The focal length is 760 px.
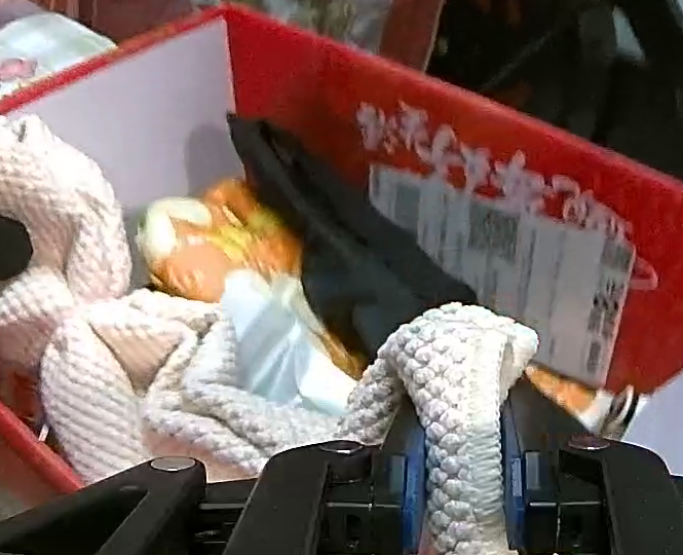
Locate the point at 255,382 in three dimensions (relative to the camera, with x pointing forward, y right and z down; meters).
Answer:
(0.240, -0.028, 0.033)

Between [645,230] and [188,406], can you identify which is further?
[645,230]

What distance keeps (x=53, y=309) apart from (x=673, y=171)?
37.93 inches

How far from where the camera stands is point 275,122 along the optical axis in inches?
14.96

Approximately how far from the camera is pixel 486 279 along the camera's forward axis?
34.6 cm

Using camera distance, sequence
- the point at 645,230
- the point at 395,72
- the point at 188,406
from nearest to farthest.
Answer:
the point at 188,406 < the point at 645,230 < the point at 395,72

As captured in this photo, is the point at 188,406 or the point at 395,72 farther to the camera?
the point at 395,72

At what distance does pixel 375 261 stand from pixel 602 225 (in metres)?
0.094

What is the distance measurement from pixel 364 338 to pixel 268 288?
0.036 meters

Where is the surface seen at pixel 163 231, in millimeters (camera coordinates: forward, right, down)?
(261, -62, -15)

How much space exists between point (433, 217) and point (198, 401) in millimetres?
191

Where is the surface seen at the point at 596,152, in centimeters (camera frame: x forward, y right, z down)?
(28.9, 10.0, -4.9)

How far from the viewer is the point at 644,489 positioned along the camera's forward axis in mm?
81

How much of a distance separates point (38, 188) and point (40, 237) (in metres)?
0.015

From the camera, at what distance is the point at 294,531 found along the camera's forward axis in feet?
0.251

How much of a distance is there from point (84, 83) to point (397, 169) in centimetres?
14.7

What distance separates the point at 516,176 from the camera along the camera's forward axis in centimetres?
31.3

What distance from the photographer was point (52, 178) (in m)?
0.226

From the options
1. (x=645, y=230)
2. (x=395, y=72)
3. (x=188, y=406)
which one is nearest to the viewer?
(x=188, y=406)

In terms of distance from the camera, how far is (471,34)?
1.094m

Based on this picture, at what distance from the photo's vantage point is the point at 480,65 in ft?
3.621

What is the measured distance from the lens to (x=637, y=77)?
97.1 centimetres

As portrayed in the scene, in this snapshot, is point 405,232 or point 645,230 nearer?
point 645,230
